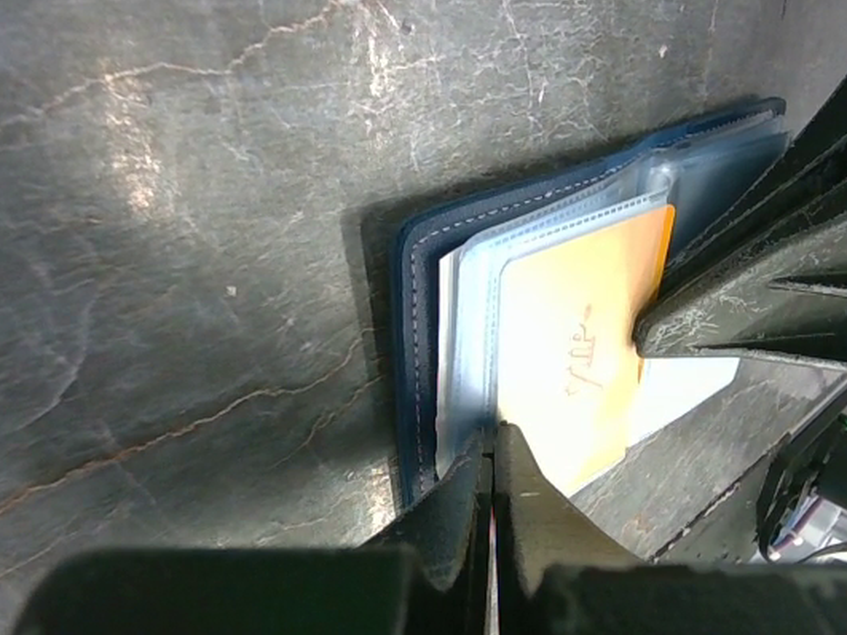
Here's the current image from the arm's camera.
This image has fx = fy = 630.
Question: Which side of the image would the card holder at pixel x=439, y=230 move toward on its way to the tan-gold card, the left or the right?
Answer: right

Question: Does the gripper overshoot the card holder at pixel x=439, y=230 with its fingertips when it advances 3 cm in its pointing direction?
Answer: Yes.

